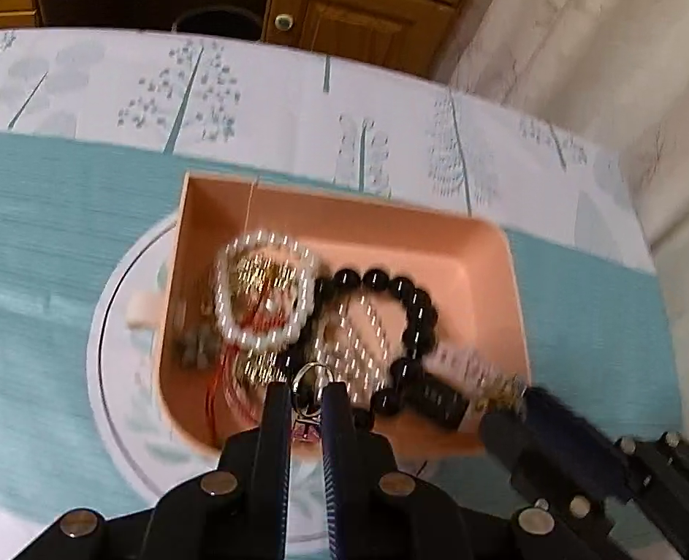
the spot at pixel (25, 297) z distance from camera	201 mm.
the spot at pixel (280, 139) z distance from camera	293 mm.
the spot at pixel (182, 265) depth (from camera)	204 mm.
farther item, the spot at pixel (72, 273) vs the spot at pixel (584, 457)	The spot at pixel (72, 273).
sensor-to-spot at pixel (153, 213) distance	244 mm.
